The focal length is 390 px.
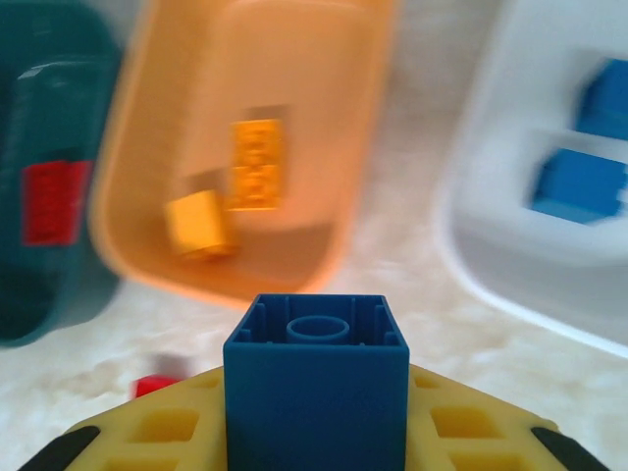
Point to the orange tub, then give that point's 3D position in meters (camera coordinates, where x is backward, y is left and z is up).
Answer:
(314, 118), at (-0.287, 0.000, 0.090)

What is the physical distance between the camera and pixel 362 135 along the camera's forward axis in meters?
0.21

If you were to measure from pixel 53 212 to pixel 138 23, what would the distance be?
0.18 meters

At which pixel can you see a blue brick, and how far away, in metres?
(316,378), 0.065 metres

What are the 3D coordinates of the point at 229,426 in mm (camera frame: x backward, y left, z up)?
(-65, 14, -32)

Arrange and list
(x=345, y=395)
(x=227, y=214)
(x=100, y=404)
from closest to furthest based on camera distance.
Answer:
(x=345, y=395) → (x=227, y=214) → (x=100, y=404)

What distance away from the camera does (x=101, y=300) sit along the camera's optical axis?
0.28 meters

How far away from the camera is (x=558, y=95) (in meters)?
0.26

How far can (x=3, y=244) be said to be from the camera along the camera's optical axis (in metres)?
0.33

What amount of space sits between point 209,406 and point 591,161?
0.796ft

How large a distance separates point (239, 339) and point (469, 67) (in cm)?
27.3

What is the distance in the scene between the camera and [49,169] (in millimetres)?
304

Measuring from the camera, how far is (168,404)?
0.07 meters

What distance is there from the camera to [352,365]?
65 millimetres

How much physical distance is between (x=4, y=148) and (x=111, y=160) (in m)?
0.17

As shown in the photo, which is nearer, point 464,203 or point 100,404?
point 464,203

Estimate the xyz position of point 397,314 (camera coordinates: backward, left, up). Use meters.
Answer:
(-0.264, -0.057, -0.051)

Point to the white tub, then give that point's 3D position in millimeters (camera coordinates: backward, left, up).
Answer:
[510,226], at (-253, -129, 9)

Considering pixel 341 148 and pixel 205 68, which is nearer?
pixel 341 148

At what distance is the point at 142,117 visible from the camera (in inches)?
10.33
